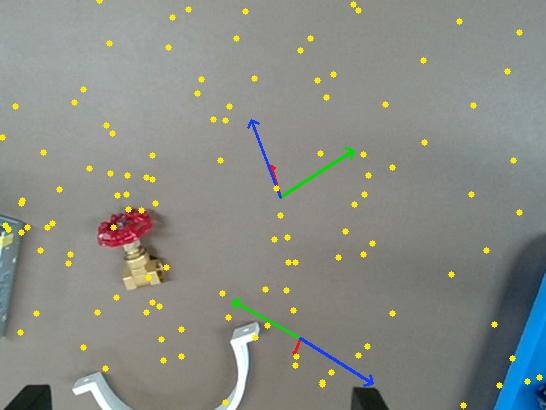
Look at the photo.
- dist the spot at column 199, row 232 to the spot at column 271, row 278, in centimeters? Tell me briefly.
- Somewhere around 8.2 cm.
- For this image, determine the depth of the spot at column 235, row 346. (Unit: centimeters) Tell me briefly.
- It's roughly 47.2 cm from the lens.
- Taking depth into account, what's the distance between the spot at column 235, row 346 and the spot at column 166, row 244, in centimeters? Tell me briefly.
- It comes to 11.7 cm.
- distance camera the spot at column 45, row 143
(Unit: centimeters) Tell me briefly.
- I'd estimate 46.6 cm.
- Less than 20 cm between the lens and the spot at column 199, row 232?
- nope
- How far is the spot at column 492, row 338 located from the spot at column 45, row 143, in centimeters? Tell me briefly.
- Roughly 46.5 cm.
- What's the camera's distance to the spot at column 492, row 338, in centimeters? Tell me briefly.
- Roughly 49.5 cm from the viewpoint.
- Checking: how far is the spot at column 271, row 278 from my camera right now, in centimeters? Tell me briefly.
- About 48.7 cm from the camera.
